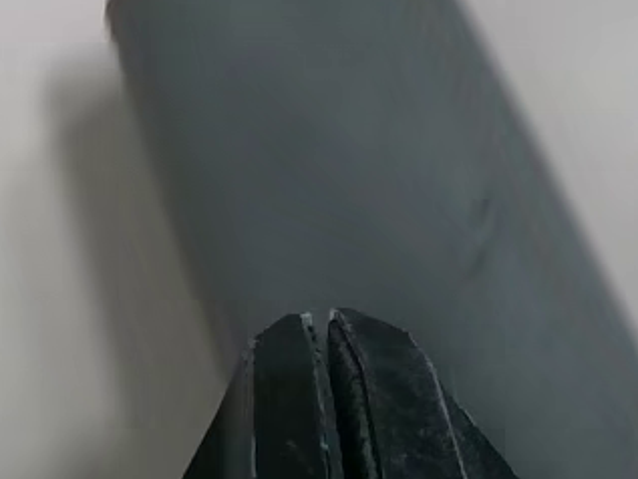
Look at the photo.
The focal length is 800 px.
Find the depth of the case @ (409, 147). Roughly is fine. Write numbers in words.
=> Eleven centimetres.
Quick one: depth of the point at (361, 206)? Roughly is fine. Write numbers in words.
=> Eleven centimetres.
What is the true 3D distance from the case @ (409, 147) to the point at (477, 274)? Roughly is fine. Write numbers in words.
=> Two centimetres.
Is it the case that the point at (477, 274) is closer to the camera than the point at (109, 272)?
=> Yes.
is the point at (375, 331) behind the point at (254, 230) depth-wise
=> No.
